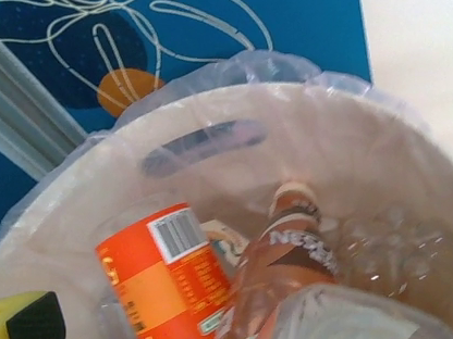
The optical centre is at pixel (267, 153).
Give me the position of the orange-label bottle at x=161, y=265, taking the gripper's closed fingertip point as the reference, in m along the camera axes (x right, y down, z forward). (-0.053, 0.020, 0.116)
